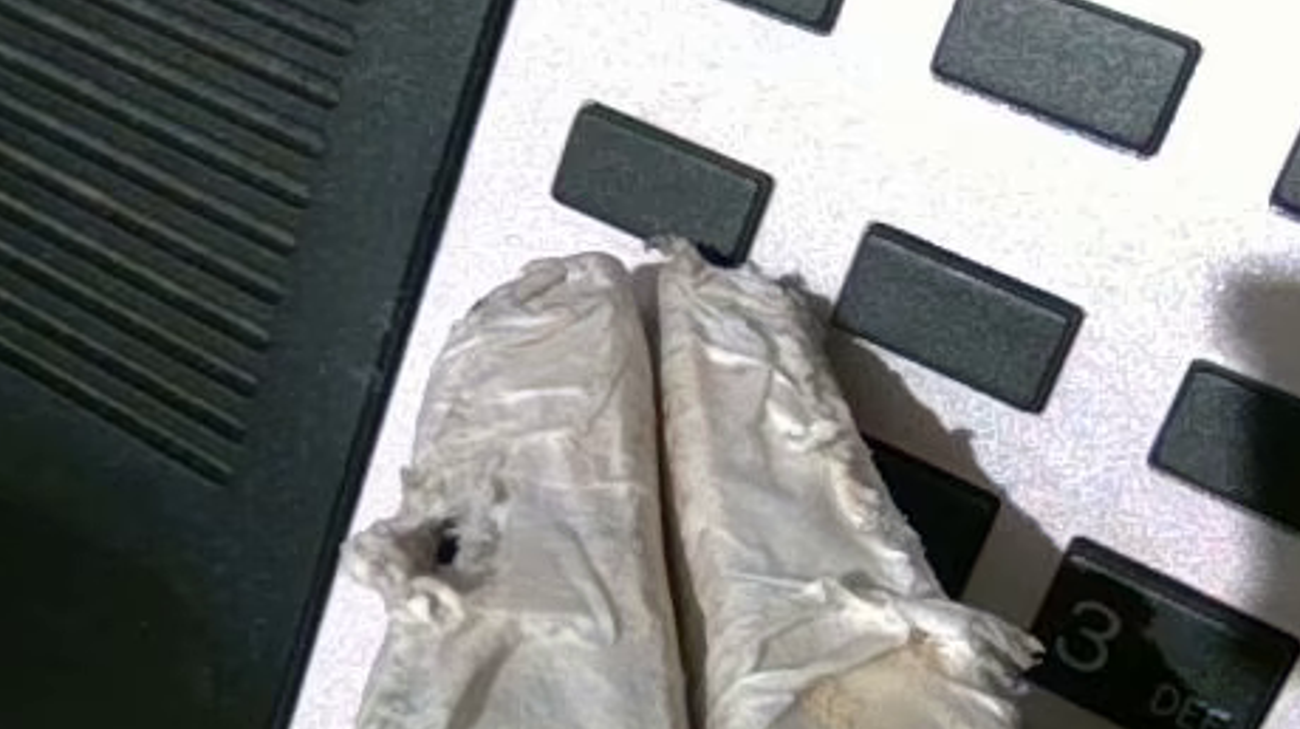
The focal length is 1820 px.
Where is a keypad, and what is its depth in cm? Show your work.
Position in the image: (1069, 66)
Opposite edges: (949, 20), (1181, 103)
Span in pixels = √((1181 - 949)² + (103 - 20)²) = 246 px
Real span ≈ 1.5 cm
Distance = focal length · real span / span in pixels = 1820 · 1.5 / 246 = 11.1 cm
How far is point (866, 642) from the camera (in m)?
0.09
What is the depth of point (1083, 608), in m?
0.12
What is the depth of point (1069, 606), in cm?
11.5
